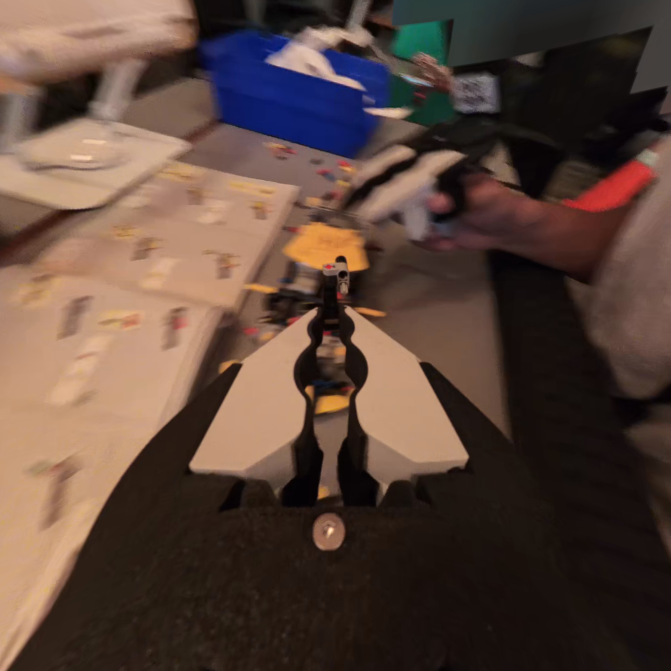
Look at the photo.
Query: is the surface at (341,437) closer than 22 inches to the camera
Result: Yes
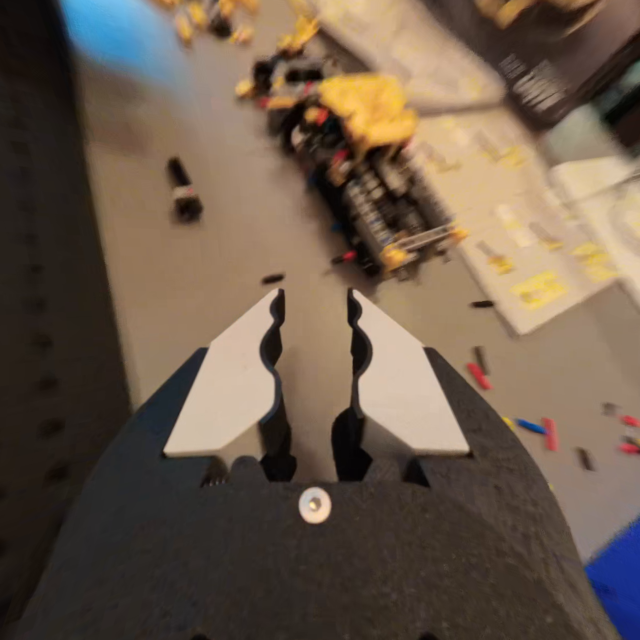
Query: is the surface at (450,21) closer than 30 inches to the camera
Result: Yes
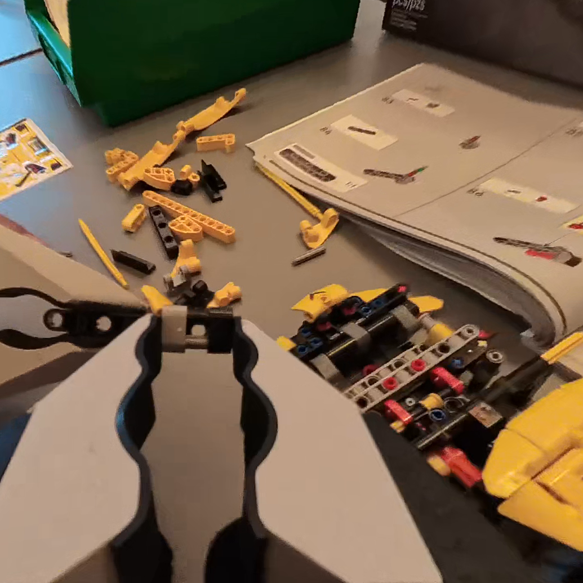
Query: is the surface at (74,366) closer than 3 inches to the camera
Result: No
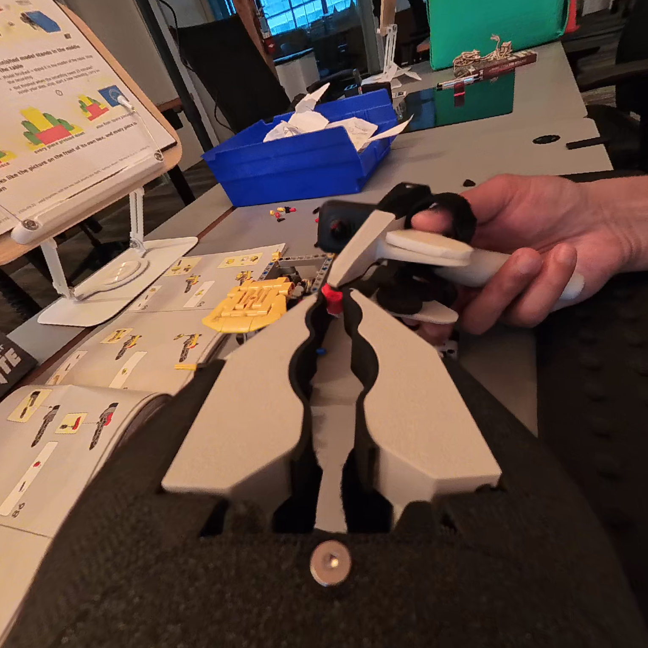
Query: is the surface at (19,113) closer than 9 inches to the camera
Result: No
